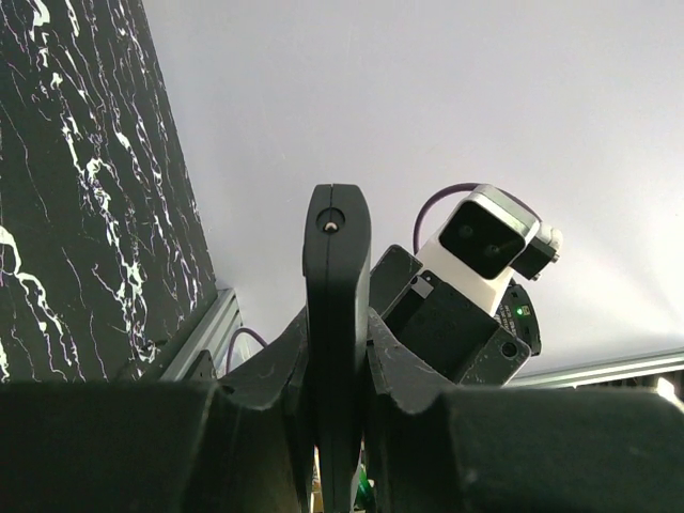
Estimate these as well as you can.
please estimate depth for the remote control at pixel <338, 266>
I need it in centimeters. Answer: approx. 8.0 cm
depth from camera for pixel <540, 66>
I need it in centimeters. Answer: approx. 68.5 cm
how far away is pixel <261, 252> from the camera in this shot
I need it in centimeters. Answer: approx. 76.5 cm
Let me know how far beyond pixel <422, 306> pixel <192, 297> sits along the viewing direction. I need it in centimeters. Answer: approx. 35.2 cm
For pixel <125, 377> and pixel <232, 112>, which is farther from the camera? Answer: pixel <232, 112>
